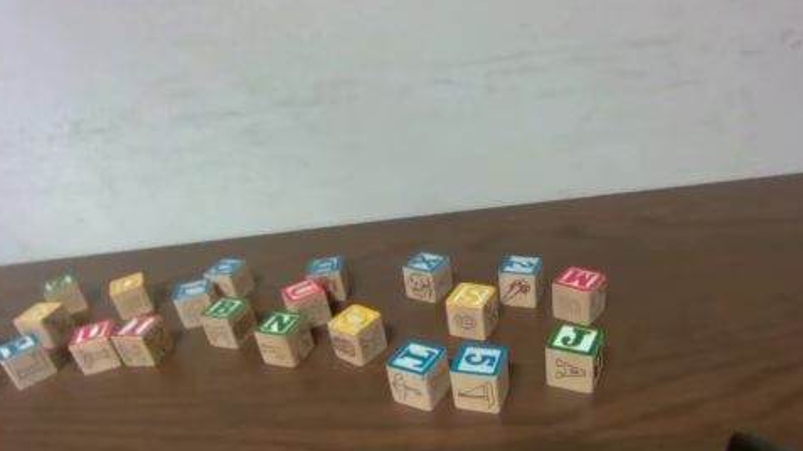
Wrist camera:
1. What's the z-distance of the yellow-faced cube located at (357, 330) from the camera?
It's roughly 38.6cm from the lens.
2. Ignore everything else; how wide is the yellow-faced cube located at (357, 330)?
About 3.9cm.
